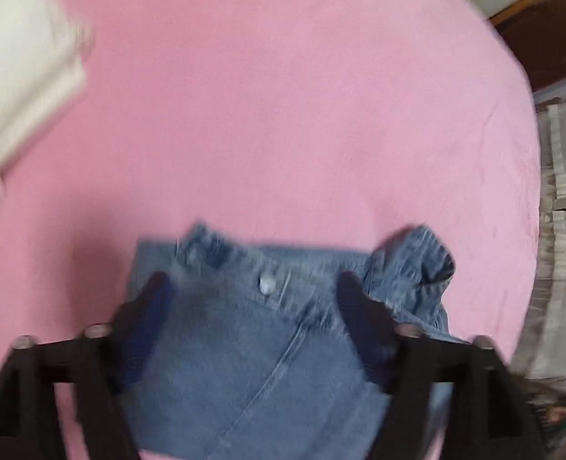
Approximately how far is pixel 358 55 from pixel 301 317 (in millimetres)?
403

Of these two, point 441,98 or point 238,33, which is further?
point 441,98

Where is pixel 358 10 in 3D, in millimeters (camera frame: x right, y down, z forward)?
(157, -412, 400)

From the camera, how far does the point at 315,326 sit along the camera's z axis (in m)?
0.320

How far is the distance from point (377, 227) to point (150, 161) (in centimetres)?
29.6

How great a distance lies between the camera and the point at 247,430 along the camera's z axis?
285mm

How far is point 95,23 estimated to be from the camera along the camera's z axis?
23.0 cm

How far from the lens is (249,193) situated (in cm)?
30.4

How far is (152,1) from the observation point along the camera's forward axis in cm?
26.1

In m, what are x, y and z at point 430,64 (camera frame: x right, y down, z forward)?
(0.330, -0.343, 0.465)

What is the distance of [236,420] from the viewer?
280 millimetres

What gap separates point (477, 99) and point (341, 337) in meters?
0.662

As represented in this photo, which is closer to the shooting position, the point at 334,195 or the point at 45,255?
the point at 45,255

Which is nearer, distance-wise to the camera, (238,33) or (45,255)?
(45,255)

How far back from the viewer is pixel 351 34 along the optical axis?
0.384 meters

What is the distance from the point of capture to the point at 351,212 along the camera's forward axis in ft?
1.159

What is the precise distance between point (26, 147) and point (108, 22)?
198 mm

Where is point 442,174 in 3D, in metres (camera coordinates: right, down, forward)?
(0.290, -0.091, 0.438)

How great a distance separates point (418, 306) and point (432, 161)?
24.3 centimetres

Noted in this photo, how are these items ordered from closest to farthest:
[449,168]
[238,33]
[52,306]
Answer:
1. [52,306]
2. [238,33]
3. [449,168]

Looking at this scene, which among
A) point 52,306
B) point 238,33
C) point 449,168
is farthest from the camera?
point 449,168

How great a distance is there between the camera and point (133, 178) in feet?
0.838

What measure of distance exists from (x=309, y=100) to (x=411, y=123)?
0.653ft
